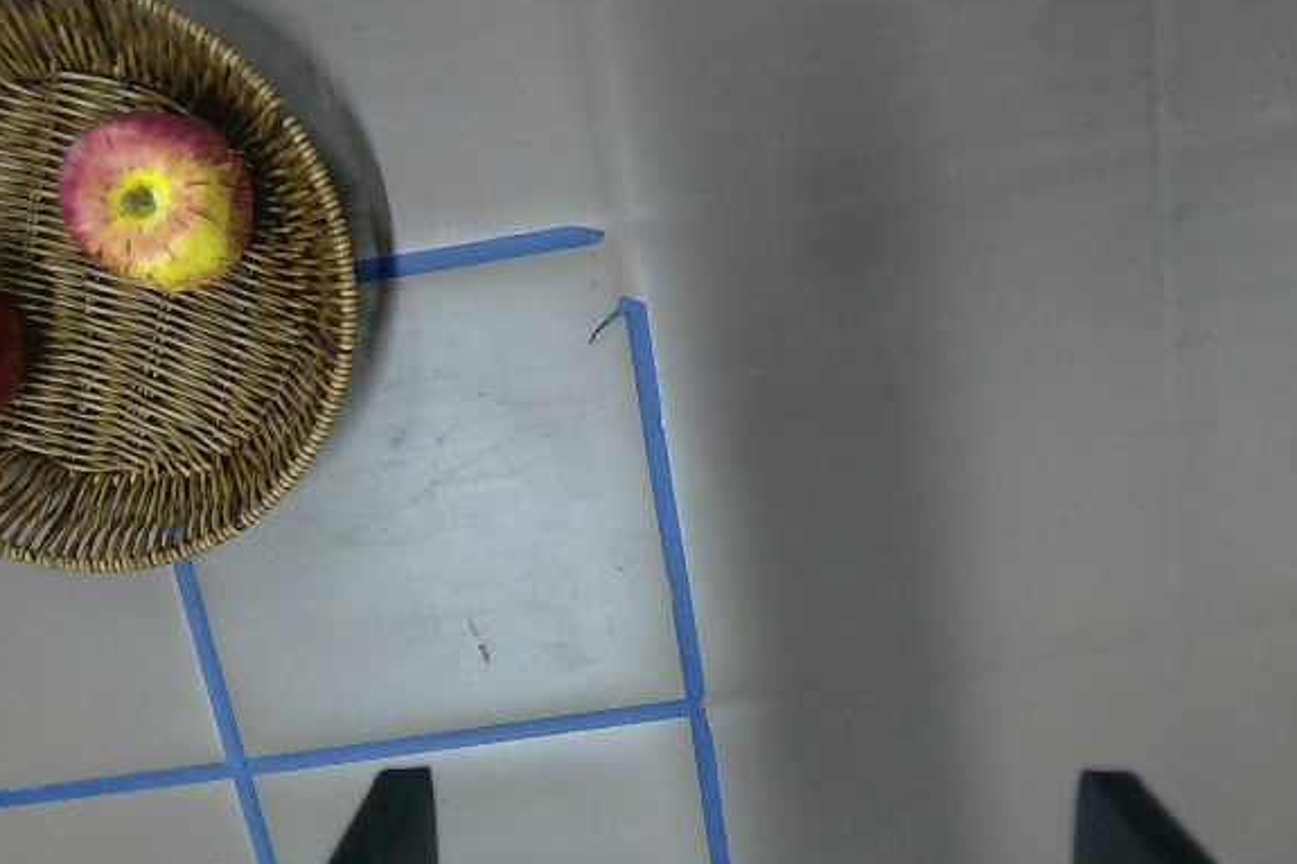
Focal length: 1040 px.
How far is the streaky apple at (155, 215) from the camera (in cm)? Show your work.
Actual span ≈ 6.6 cm
Edge pixels: (155, 111), (155, 285)
Span in pixels = 285 - 111 = 174 px
Distance from the camera = focal length · actual span / span in pixels = 1040 · 6.6 / 174 = 39.4 cm
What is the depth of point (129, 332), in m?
0.473
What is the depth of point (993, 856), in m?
0.540
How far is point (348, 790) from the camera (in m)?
0.534
